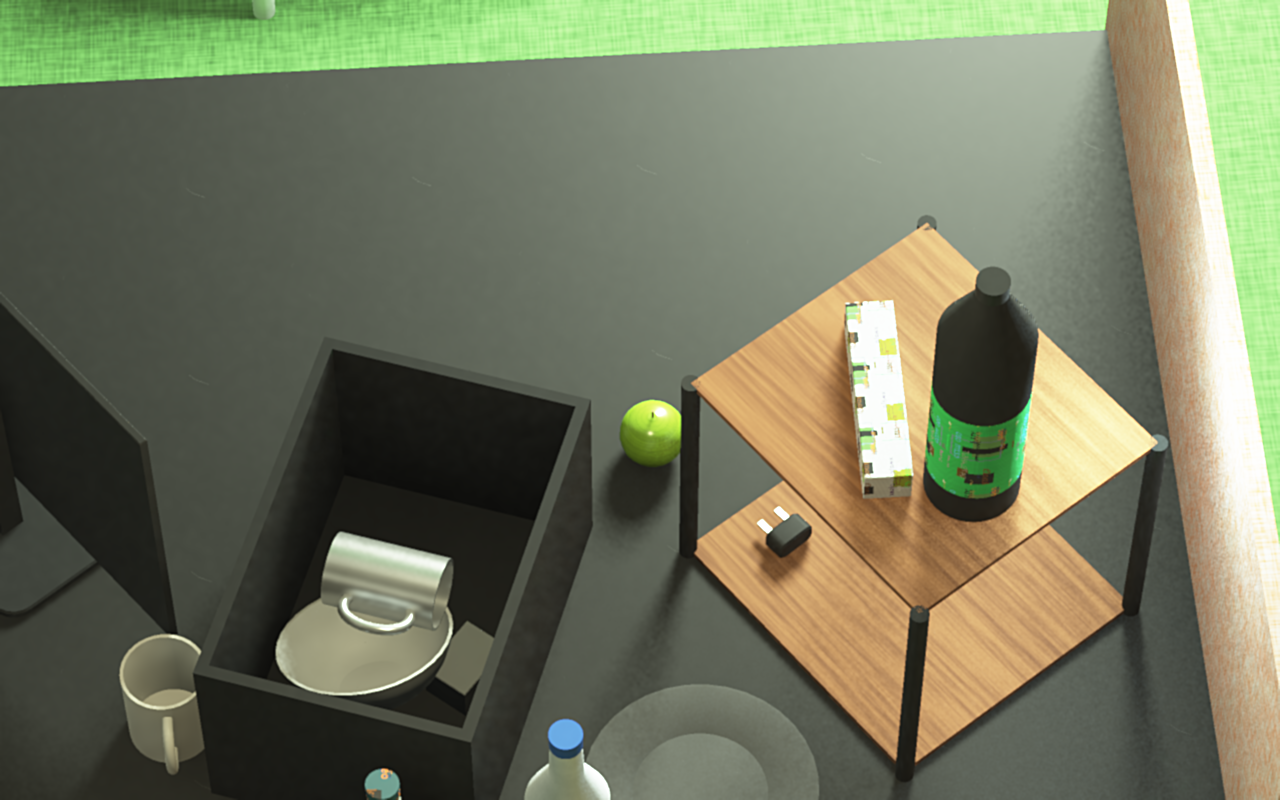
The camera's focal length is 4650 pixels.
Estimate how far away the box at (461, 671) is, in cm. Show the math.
Actual size: about 7.6 cm
Edge pixels: (445, 702), (483, 631)
Apparent size = sqrt((483 - 445)^2 + (702 - 631)^2) = 81 px
Distance = focal length * actual size / apparent size = 4650 * 7.6 / 81 = 436.3 cm
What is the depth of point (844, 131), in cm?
476.4
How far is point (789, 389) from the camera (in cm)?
423.8
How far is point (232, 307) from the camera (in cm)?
464.0
